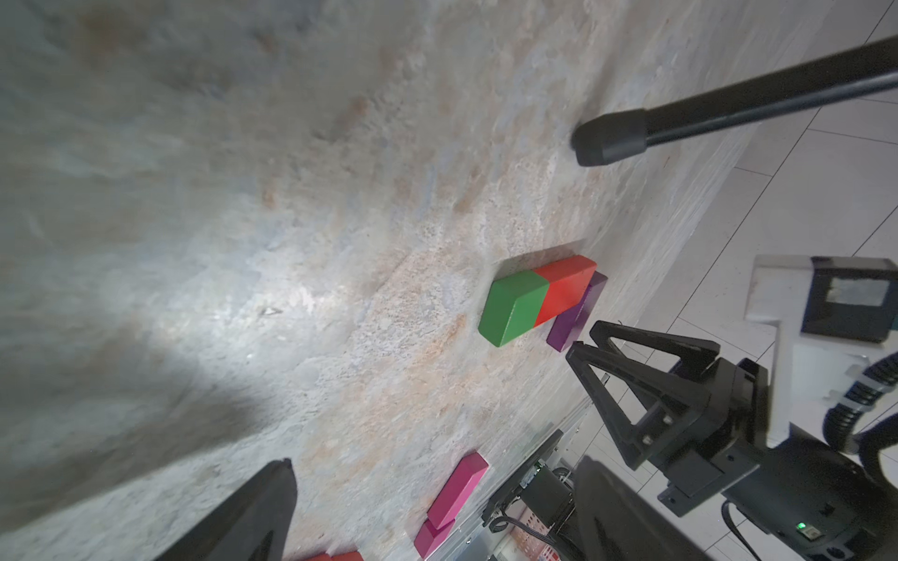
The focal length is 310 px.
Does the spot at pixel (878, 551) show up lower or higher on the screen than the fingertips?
Lower

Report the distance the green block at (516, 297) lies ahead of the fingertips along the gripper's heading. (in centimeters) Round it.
6 cm

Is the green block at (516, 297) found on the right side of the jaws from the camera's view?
Yes

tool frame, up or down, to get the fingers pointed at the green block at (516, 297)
Up

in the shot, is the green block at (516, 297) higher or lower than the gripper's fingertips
Higher

